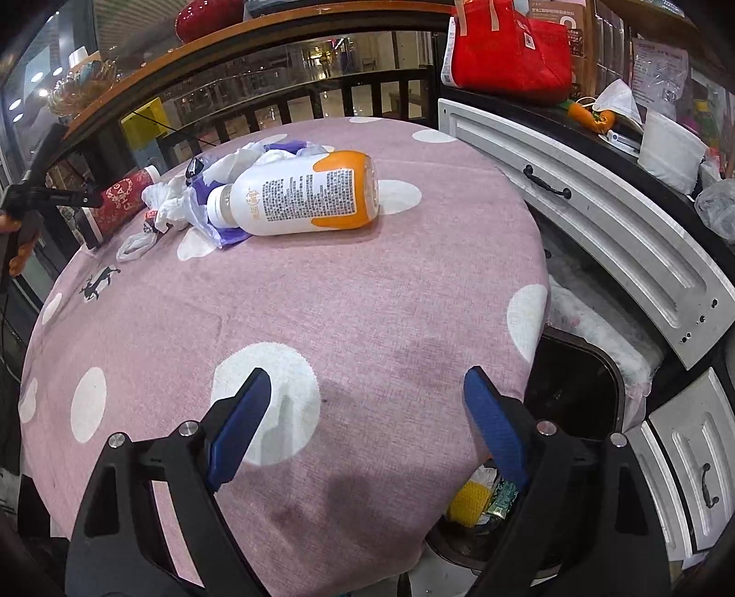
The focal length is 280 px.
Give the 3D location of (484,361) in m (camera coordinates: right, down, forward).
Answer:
(0.059, 0.032, 0.133)

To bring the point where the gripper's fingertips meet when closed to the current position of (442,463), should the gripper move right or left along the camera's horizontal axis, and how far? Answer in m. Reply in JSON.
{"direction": "right", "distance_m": 0.030}

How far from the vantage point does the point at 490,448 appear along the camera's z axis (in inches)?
3.19

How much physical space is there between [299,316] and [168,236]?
0.241 meters

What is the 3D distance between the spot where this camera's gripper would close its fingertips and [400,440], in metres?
0.034

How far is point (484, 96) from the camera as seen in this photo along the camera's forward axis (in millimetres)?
465

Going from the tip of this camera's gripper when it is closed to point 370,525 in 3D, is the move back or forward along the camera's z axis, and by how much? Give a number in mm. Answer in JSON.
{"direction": "back", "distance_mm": 41}

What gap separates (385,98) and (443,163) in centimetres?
112.1

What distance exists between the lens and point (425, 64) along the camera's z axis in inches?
38.79

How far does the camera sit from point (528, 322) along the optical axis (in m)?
0.144

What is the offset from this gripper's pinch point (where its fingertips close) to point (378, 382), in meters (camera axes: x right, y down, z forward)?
(0.004, 0.005, 0.004)

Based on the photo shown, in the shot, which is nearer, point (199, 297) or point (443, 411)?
point (443, 411)

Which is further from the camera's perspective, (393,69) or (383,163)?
(393,69)

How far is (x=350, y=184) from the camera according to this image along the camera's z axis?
17.6cm

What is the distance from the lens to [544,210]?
17.05 inches

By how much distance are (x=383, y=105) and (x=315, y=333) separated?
134.3 centimetres

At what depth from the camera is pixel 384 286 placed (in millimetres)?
176

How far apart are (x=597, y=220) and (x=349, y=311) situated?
420 mm

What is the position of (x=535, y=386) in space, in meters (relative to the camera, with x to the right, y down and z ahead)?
(0.273, 0.146, 0.389)

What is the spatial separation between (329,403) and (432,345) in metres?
0.060

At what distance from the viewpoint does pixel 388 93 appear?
1.063m

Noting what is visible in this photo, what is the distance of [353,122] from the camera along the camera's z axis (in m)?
0.466

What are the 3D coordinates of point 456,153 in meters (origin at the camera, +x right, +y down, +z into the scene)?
(0.110, -0.181, 0.310)

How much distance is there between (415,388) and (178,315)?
179 millimetres

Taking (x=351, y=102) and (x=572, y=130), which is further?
(x=351, y=102)

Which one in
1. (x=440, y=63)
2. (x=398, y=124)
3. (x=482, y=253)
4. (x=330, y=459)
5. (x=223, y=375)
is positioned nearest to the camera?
(x=330, y=459)

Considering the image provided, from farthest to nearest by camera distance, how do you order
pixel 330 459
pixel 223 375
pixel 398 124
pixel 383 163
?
pixel 398 124 > pixel 383 163 > pixel 223 375 > pixel 330 459
